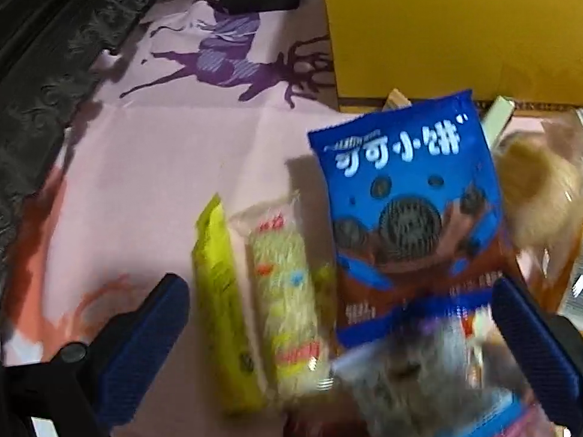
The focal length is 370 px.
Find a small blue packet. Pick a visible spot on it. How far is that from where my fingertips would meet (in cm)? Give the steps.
Where the fingertips would meet: at (337, 266), depth ≈ 13.1 cm
Small blue packet: at (420, 237), depth ≈ 16.3 cm
Forward = object depth − fingertip depth = 16.3 − 13.1 = 3.2 cm
Right of the fingertips ≈ 3.8 cm
Down from the fingertips ≈ -0.5 cm
Straight-line distance = √(forward² + right² + down²) = √(3.2² + 3.8² + (-0.5)²) = 5.0 cm
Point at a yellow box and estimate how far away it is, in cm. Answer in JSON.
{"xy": [540, 6], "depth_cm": 18.1}
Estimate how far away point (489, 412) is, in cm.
12.4
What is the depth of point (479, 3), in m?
0.187
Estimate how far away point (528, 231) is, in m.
0.162
